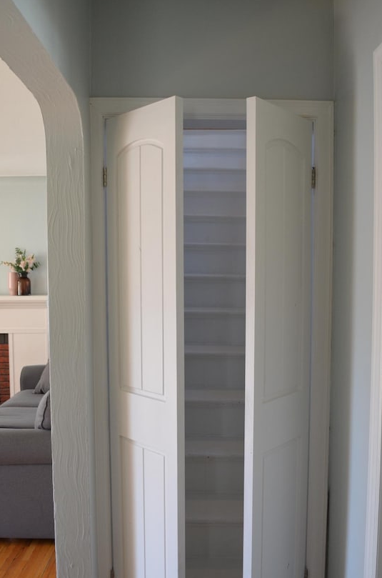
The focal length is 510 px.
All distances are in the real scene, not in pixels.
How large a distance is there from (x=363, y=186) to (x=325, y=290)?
492 mm

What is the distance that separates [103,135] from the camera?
7.05 feet

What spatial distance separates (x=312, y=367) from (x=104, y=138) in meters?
1.29

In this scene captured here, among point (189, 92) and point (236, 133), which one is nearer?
point (189, 92)

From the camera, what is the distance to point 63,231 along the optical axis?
2033 mm

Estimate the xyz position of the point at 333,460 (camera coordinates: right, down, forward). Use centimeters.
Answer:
(59, 72, 212)

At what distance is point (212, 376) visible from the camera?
106 inches

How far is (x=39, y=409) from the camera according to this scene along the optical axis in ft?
10.2

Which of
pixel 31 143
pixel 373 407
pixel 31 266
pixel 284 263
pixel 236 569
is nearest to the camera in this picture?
pixel 373 407

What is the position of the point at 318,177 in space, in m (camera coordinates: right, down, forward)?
(0.52, -0.45, 2.12)

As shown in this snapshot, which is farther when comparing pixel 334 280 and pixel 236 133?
pixel 236 133

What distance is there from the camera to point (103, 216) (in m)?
2.15

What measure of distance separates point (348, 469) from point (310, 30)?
175 cm

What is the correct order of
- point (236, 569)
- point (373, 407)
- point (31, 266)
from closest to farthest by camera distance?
point (373, 407)
point (236, 569)
point (31, 266)

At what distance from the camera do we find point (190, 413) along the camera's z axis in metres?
2.61

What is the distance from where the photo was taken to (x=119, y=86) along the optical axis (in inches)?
84.2

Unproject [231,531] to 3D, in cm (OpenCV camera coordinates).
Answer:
(20, 117, 245)

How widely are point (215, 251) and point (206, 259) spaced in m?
0.07

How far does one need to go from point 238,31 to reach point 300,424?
1621mm

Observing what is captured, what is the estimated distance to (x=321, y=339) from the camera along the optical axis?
7.00 ft

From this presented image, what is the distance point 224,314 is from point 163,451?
34.8 inches

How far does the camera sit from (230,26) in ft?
6.95

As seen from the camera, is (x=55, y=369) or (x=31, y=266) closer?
(x=55, y=369)
